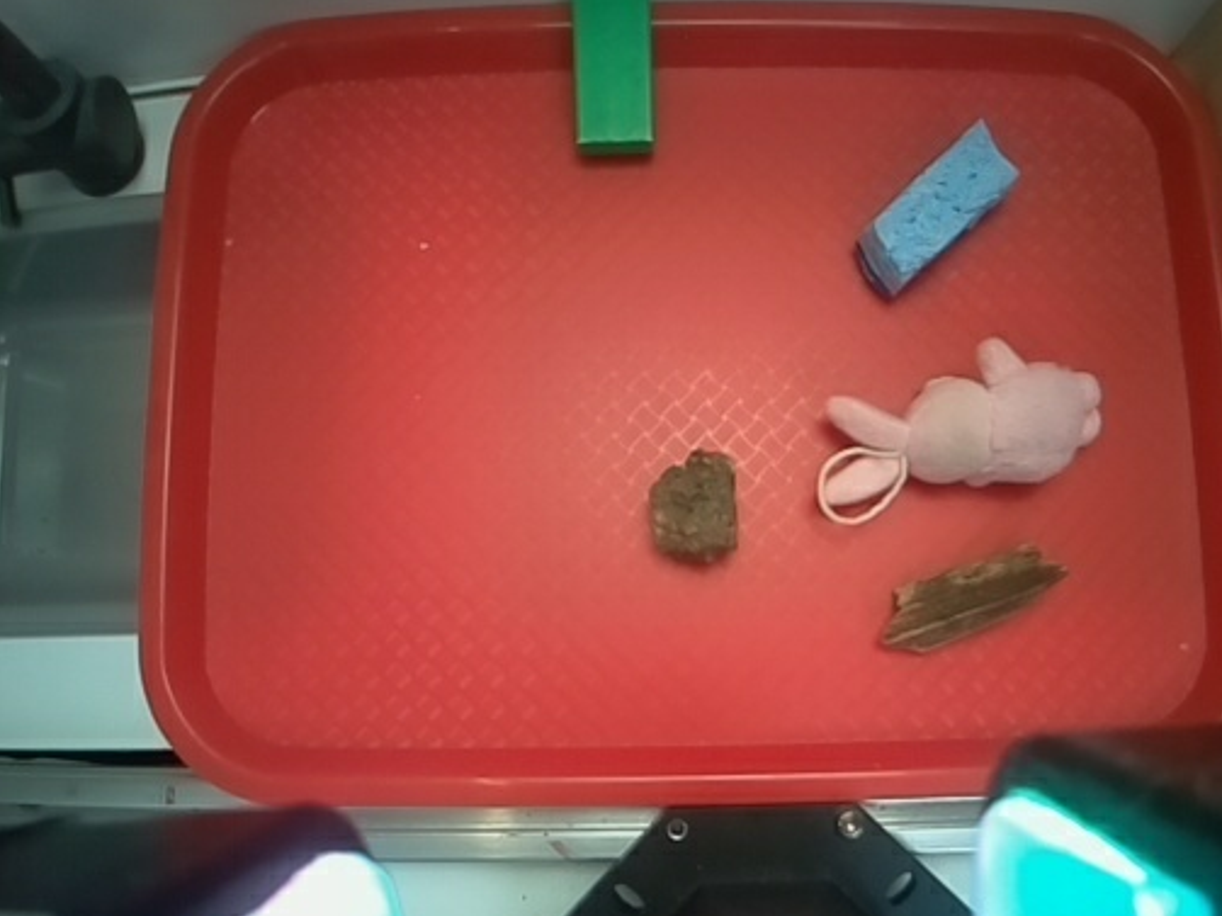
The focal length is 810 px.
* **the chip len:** 0.066 metres.
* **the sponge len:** 0.067 metres.
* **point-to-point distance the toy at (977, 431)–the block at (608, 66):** 0.189 metres.
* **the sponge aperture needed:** 0.027 metres.
